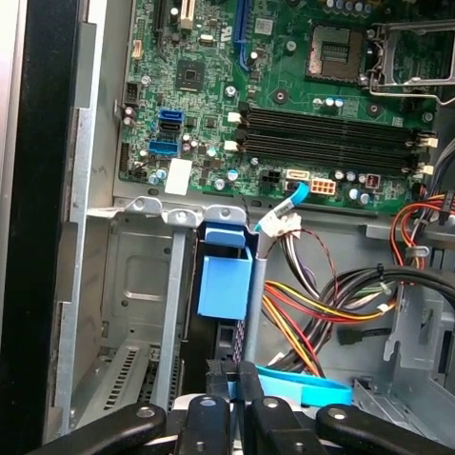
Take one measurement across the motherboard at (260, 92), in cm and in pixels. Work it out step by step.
Actual span ≈ 24.8 cm
Opposite edges: (126, 80), (436, 108)
Span in pixels = √((436 - 126)² + (108 - 80)²) = 311 px
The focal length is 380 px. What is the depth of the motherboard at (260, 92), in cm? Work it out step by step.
Distance = focal length · actual span / span in pixels = 380 · 24.8 / 311 = 30.3 cm
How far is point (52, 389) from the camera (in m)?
0.15
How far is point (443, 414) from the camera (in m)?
0.26
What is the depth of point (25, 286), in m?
0.14
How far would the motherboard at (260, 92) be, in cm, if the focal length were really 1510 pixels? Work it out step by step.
Distance = focal length · actual span / span in pixels = 1510 · 24.8 / 311 = 120.4 cm
